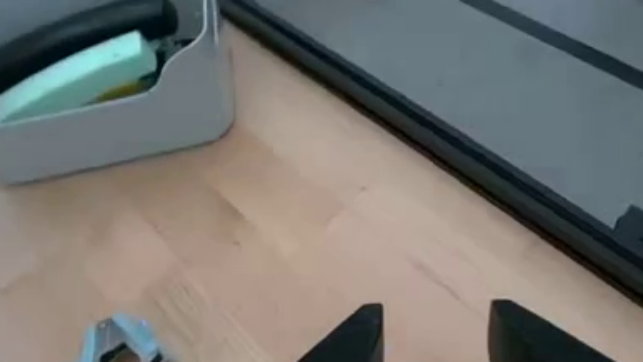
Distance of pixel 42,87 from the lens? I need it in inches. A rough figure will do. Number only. 15
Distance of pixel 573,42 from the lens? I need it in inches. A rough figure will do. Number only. 65
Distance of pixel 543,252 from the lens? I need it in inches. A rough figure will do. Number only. 12
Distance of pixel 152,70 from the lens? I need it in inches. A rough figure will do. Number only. 16
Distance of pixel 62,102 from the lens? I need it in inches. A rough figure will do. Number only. 15
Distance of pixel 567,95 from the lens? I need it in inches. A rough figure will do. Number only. 59
